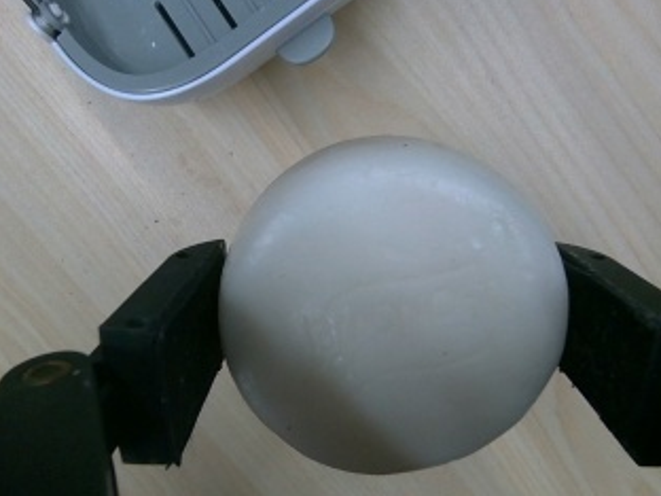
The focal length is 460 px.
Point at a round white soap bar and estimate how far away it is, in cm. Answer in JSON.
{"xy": [392, 287], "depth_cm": 7.0}
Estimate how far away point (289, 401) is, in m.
0.076
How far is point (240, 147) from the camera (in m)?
0.189
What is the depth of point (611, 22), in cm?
18.1
